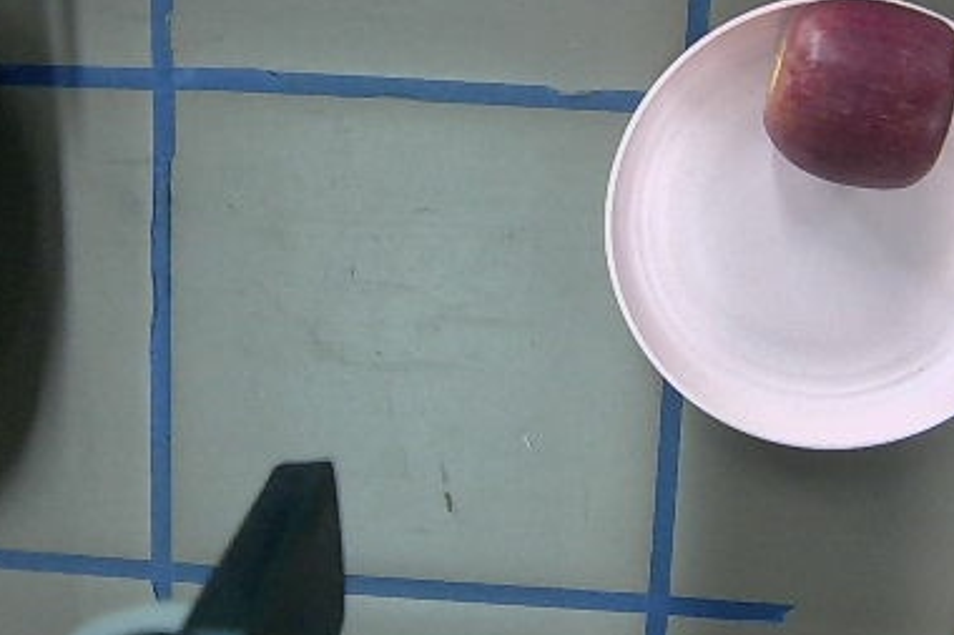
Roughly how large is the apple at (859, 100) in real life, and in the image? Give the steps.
Physical span ≈ 7.2 cm
Endpoints: (842, 181), (882, 0)
Span in the image = sqrt((882 - 842)^2 + (181 - 0)^2) = 185 px
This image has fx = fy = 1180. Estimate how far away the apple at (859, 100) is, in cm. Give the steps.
Distance from the camera = focal length * physical span / span in the image = 1180 * 7.2 / 185 = 45.9 cm
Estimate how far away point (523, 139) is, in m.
0.532
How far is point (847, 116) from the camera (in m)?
0.445
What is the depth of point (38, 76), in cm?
53.5
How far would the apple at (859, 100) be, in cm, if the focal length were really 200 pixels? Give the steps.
Distance from the camera = focal length * physical span / span in the image = 200 * 7.2 / 185 = 7.8 cm
